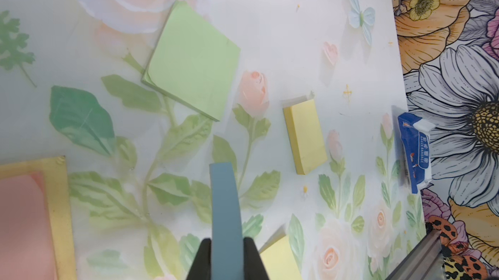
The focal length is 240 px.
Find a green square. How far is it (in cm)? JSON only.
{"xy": [190, 71], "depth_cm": 21.6}
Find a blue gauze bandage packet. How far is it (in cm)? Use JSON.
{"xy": [416, 127], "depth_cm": 46.6}
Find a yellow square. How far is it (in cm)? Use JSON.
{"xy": [304, 130], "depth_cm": 29.2}
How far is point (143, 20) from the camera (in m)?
0.198
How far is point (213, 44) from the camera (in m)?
0.235
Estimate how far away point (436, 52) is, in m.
0.551
